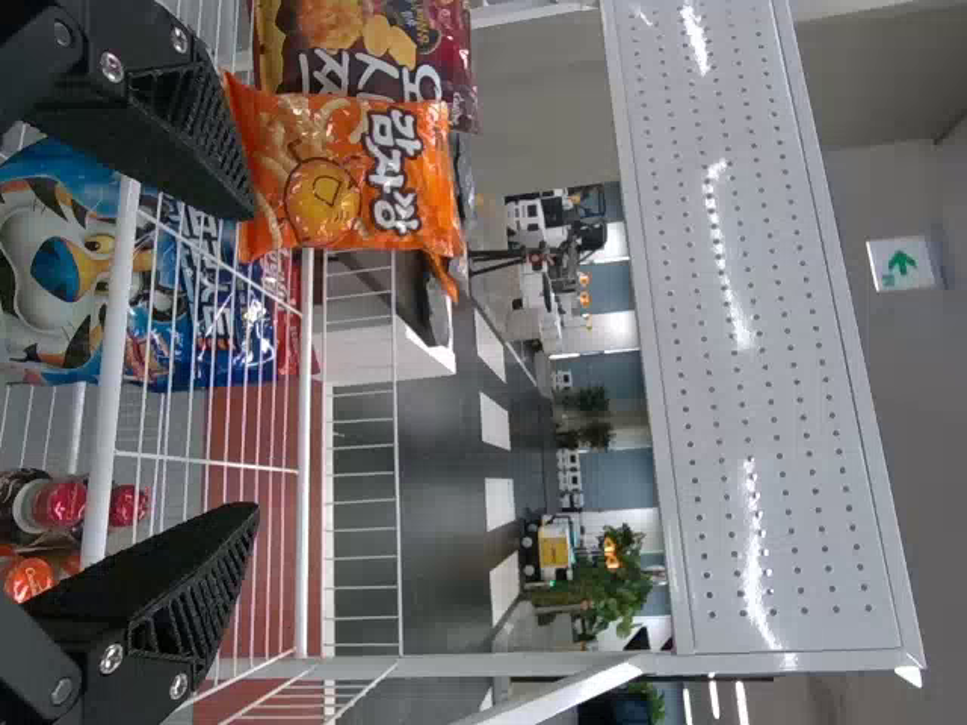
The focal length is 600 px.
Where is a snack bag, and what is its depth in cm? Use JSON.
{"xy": [367, 49], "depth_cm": 59.3}
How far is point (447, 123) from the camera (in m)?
0.644
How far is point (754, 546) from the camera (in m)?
0.509
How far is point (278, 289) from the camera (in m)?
0.608
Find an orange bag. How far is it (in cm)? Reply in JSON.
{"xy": [351, 172], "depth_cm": 55.2}
